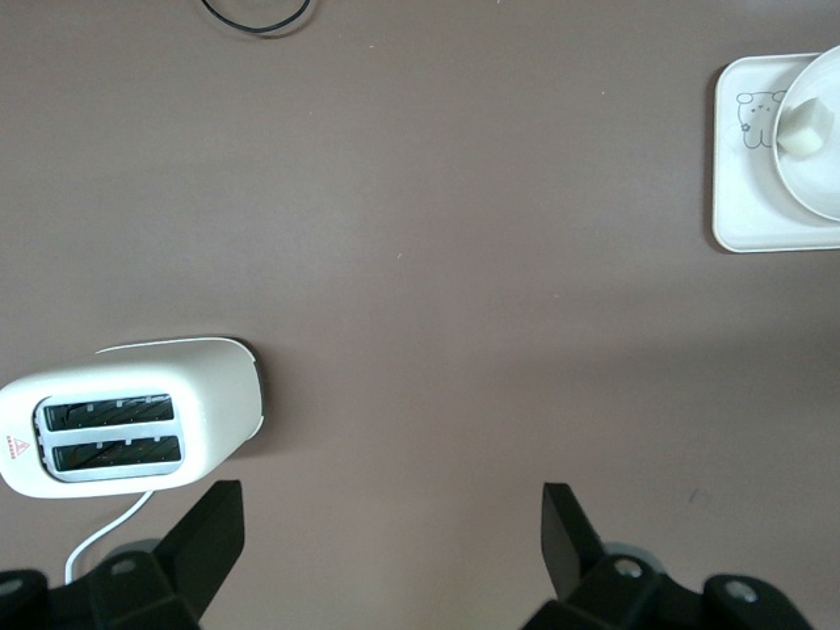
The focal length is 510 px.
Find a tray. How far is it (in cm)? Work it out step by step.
Position in the image: (756, 217)
Edges: (768, 57), (777, 250)
Size in the image = √((777 − 768)² + (250 − 57)²) = 193 px
Actual size ≈ 22.1 cm
Depth = focal length × actual size ÷ size in the image = 510 × 22.1 ÷ 193 = 58.4 cm
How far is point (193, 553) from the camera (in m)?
0.120
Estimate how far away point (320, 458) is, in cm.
65.3
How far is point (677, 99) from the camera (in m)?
0.592
